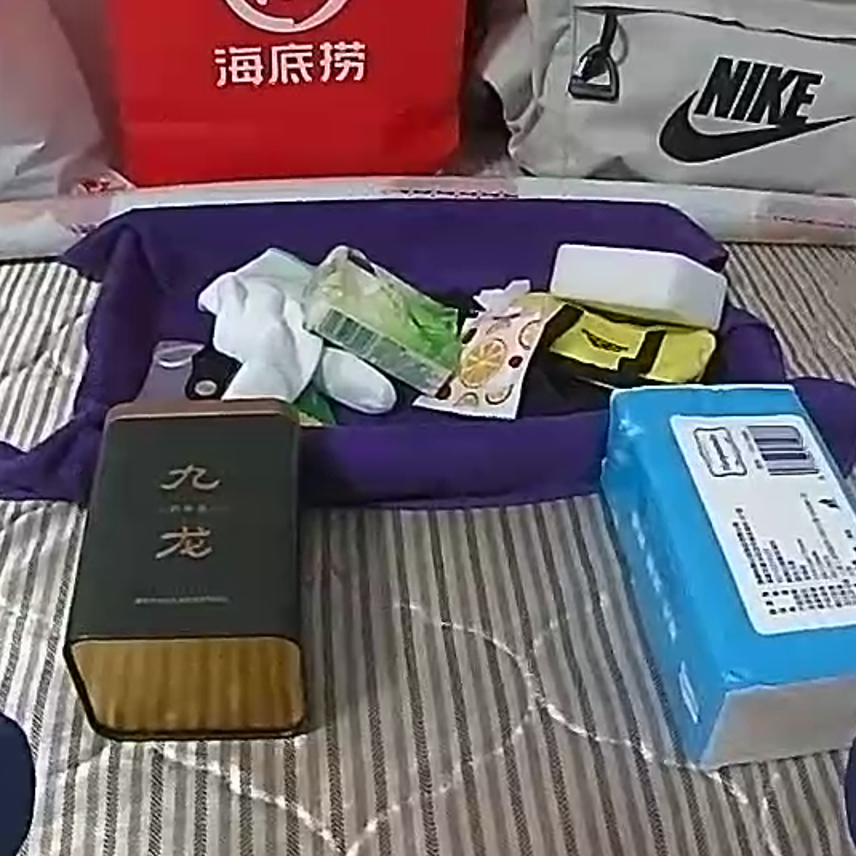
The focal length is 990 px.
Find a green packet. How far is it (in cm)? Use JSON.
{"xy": [386, 320], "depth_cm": 46.7}
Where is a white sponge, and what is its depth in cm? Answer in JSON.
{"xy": [642, 284], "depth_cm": 48.4}
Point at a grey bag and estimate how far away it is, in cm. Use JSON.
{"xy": [722, 80], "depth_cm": 60.8}
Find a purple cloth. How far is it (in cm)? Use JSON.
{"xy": [442, 448], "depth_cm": 42.3}
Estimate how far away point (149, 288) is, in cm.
52.6
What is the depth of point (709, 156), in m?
0.63
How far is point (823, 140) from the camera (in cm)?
62.8
